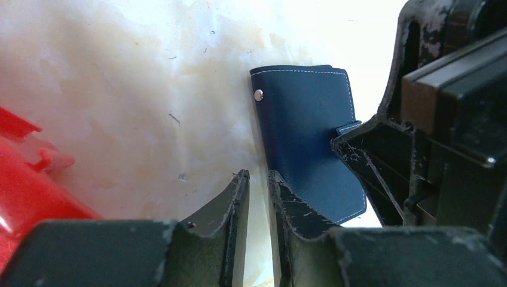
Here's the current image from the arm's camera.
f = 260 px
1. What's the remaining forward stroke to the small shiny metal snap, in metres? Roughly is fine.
About 0.04 m
